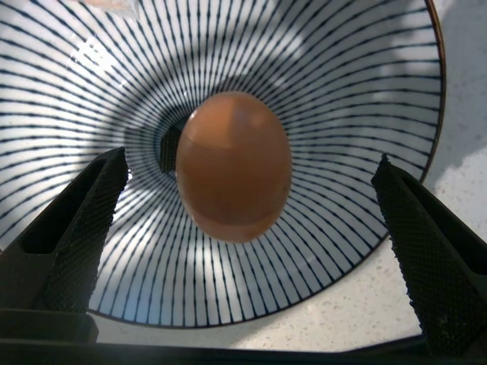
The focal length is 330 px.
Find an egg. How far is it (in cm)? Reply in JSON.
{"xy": [233, 167], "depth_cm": 10.9}
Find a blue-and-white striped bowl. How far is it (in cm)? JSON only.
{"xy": [21, 75], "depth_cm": 11.8}
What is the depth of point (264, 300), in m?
0.169
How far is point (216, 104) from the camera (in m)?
0.108
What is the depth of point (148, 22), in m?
0.120
